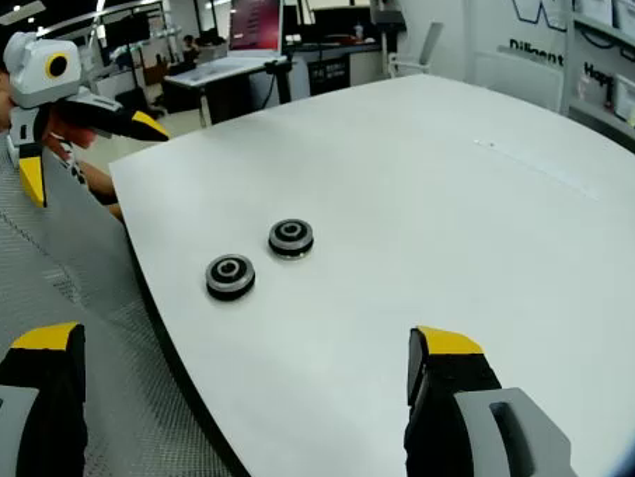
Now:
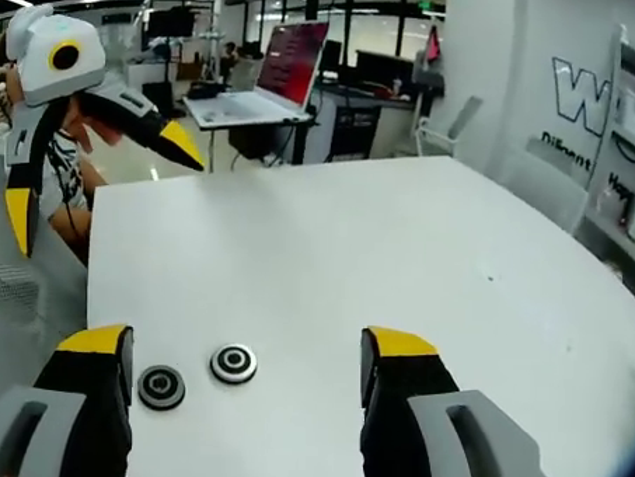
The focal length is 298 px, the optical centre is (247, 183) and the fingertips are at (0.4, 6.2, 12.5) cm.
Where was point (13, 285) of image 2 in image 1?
[39, 242]
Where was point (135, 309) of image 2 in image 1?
[175, 239]
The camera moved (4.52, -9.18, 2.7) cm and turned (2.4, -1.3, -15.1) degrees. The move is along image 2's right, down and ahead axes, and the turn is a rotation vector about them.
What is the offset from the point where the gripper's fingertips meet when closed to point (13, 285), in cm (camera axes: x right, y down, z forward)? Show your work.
Match in image 1: (39, 242)
Lens distortion: too large to triangulate
Estimated depth ≈ 21.7 cm
Right of the camera ≈ -23.5 cm
Down from the camera ≈ 10.3 cm
From the fingertips = (right, down, depth) − fingertips = (-23.5, 10.3, 21.7) − (0.4, 6.2, 12.5) = (-23.9, 4.1, 9.2) cm
Between the fingers? no
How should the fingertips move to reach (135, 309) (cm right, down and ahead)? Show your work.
Match in image 1: (175, 239)
Lens distortion: too large to triangulate
Estimated depth ≈ 30.1 cm
Right of the camera ≈ -12.8 cm
Down from the camera ≈ 14.4 cm
From the fingertips = (right, down, depth) − fingertips = (-12.8, 14.4, 30.1) − (0.4, 6.2, 12.5) = (-13.2, 8.2, 17.6) cm
Between the fingers? no
